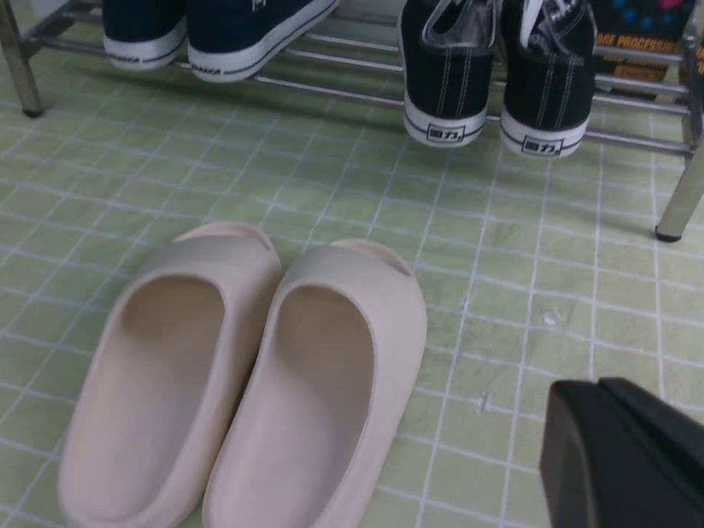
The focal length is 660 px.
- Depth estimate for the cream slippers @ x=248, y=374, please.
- About 45.7 cm.
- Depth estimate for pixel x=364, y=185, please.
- About 64.5 cm.
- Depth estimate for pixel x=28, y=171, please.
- About 65.4 cm.
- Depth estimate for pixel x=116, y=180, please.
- About 64.6 cm.
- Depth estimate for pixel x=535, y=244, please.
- About 59.3 cm.
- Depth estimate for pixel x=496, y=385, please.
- About 49.0 cm.
